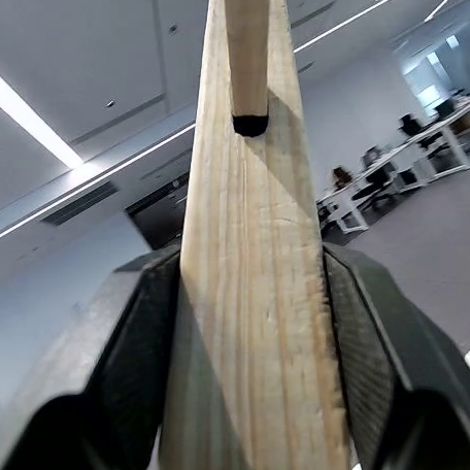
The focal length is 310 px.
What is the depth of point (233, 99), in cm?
10.4
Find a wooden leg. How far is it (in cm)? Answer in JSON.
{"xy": [249, 295], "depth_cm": 8.4}
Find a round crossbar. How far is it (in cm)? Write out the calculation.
Pixel: (247, 48)
Opposite edges: (229, 61), (267, 61)
Apparent size = 267 - 229 = 38 px
True size ≈ 1.1 cm
Distance = focal length × true size / apparent size = 310 × 1.1 / 38 = 9.0 cm
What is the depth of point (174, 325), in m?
0.080
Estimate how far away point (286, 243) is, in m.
0.091
